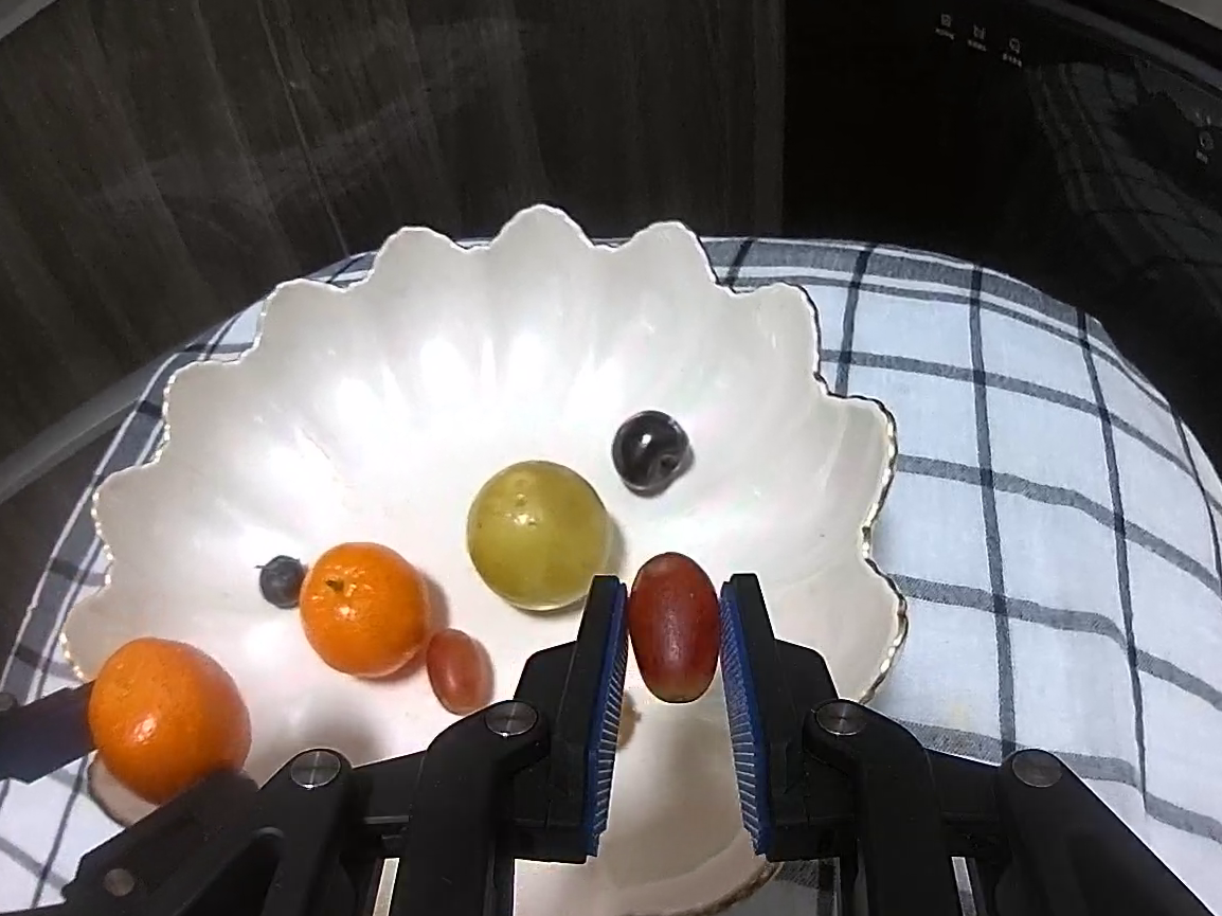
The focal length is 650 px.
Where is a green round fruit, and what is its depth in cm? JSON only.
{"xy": [537, 530], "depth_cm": 19.1}
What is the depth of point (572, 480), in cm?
20.3
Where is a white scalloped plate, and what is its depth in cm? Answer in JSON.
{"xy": [411, 364], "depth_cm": 27.6}
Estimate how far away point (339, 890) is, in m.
0.050
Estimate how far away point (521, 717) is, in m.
0.077
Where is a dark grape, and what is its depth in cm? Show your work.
Location: (652, 449)
Edges: (625, 420), (673, 481)
Apparent size = sqrt((673 - 625)^2 + (481 - 420)^2) = 78 px
Physical size ≈ 2.8 cm
Depth = focal length * physical size / apparent size = 650 * 2.8 / 78 = 23.3 cm
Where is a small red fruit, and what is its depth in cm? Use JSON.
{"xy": [456, 670], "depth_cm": 18.6}
